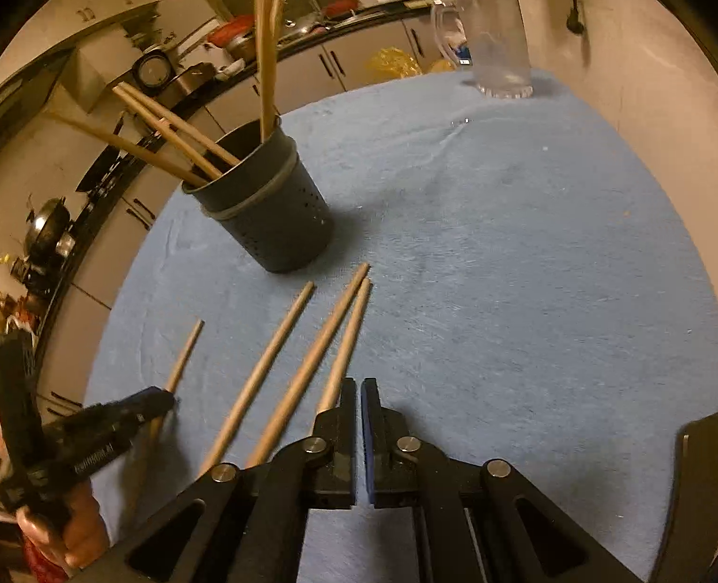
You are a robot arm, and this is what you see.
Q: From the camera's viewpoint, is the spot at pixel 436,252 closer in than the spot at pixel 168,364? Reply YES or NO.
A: YES
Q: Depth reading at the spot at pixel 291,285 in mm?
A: Maybe 216 millimetres.
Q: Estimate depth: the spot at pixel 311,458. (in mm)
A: Around 70 millimetres.
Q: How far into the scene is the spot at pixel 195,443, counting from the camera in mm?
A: That's 173 millimetres.
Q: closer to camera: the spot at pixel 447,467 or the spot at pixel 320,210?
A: That's the spot at pixel 447,467.
